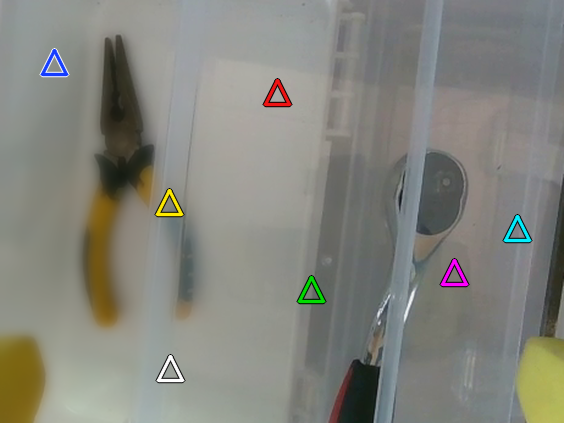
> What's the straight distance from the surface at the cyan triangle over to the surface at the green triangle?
11.1 cm
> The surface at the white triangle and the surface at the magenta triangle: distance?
16.6 cm
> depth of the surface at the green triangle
26.2 cm
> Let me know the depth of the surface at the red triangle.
25.8 cm
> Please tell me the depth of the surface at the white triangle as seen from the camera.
27.5 cm
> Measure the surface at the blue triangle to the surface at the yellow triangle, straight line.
9.5 cm
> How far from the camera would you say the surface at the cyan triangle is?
25.0 cm
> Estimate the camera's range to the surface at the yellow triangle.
26.8 cm
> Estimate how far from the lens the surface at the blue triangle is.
24.6 cm
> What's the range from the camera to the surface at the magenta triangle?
25.5 cm
